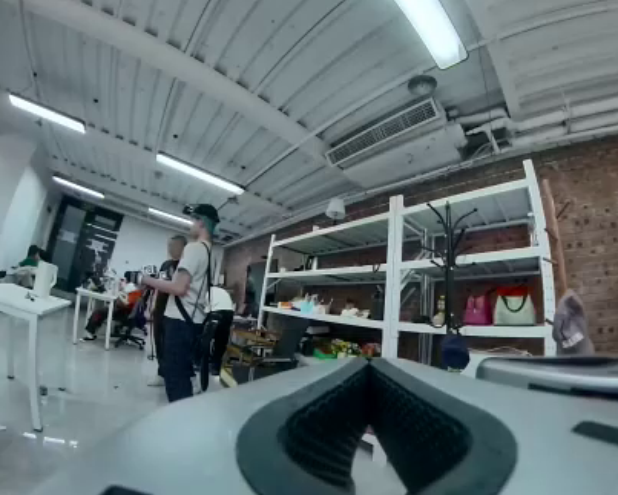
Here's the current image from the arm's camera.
Distance from the surface at (x=183, y=89) to the surface at (x=166, y=184)? Measure in m. about 2.74 meters
distance camera the surface at (x=405, y=236)
Measure in m. about 2.21 meters
Find the distance between the surface at (x=434, y=45) and the camera. Measure in m. about 0.92 meters
